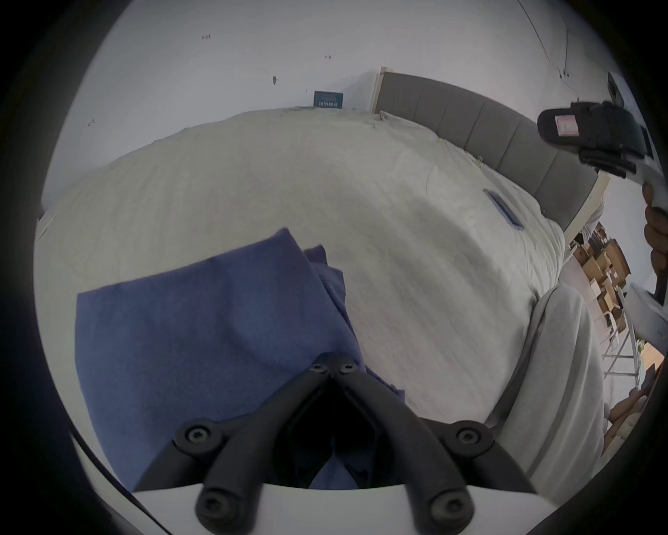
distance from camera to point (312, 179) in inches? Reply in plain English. Point (312, 179) has a depth from the camera of 11.6 inches.
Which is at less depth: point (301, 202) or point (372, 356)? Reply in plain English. For point (301, 202) versus point (372, 356), closer to the camera is point (372, 356).
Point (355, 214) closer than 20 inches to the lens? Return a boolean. True
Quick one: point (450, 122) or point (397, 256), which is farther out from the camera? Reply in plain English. Of the two, point (397, 256) and point (450, 122), the farther is point (450, 122).
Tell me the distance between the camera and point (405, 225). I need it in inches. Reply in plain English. Point (405, 225) appears at a camera distance of 10.2 inches.
